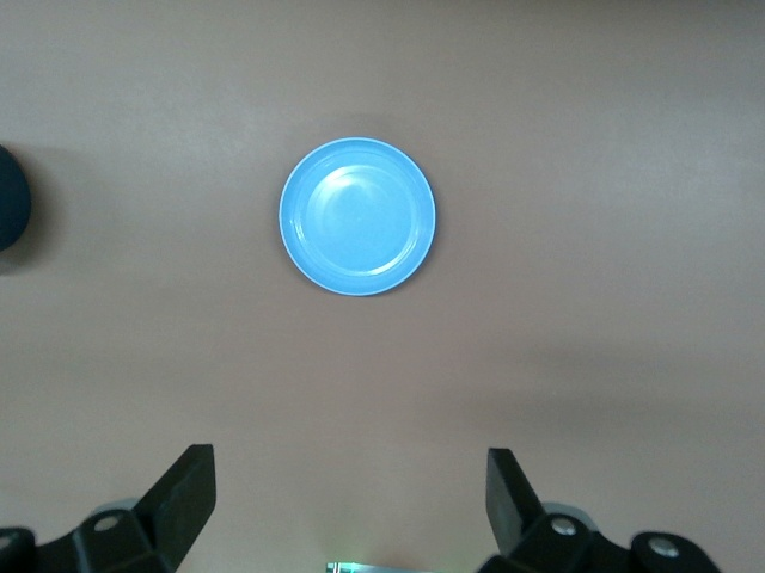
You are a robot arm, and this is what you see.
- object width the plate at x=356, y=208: 19.7 cm
